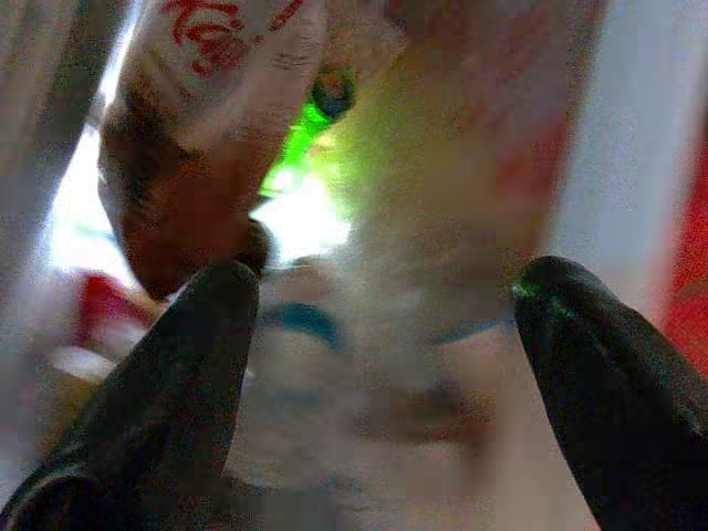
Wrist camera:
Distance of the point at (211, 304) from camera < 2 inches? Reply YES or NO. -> NO
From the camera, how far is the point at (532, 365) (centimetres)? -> 9.4 centimetres or so.
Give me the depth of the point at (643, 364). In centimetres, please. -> The point at (643, 364) sits about 6.4 centimetres away.
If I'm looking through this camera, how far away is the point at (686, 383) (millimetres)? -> Maybe 61 millimetres.
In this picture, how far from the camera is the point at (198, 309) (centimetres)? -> I'd estimate 7.7 centimetres.
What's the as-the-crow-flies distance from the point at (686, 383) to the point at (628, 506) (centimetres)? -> Roughly 2.0 centimetres.
